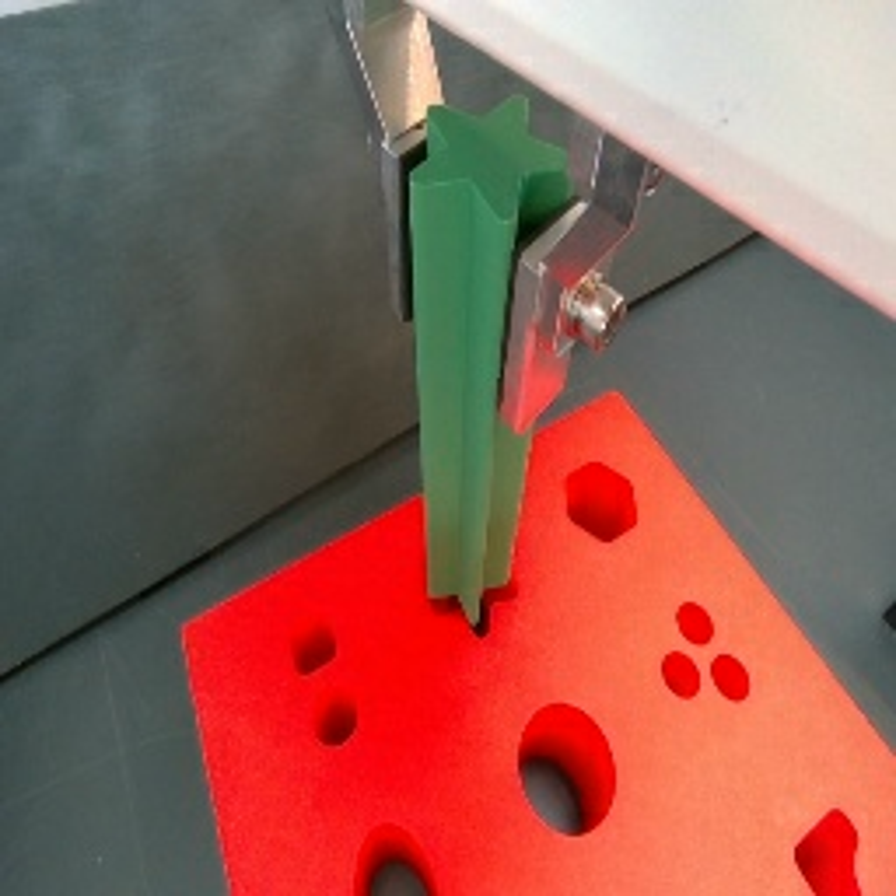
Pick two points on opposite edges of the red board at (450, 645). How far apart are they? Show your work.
Actual span: about 25.5 cm
Edges: (187, 645), (806, 645)
Span in the image = 806 - 187 = 619 px
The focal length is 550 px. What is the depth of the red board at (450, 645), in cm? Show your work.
Depth = focal length * actual span / span in the image = 550 * 25.5 / 619 = 22.7 cm
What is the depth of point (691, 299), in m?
0.414
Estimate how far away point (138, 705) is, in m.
0.258
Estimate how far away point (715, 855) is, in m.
0.188
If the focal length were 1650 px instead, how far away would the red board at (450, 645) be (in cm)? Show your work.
Depth = focal length * actual span / span in the image = 1650 * 25.5 / 619 = 68.0 cm
